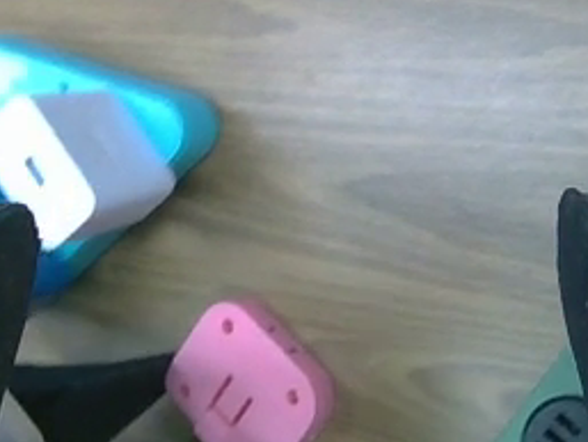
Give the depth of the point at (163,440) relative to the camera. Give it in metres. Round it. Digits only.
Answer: 0.42
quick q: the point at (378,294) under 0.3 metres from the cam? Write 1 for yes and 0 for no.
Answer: 0
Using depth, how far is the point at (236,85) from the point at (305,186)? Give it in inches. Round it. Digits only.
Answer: 2
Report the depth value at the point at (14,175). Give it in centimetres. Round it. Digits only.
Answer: 34
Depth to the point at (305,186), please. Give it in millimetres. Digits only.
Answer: 377
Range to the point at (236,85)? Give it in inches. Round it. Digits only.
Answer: 16
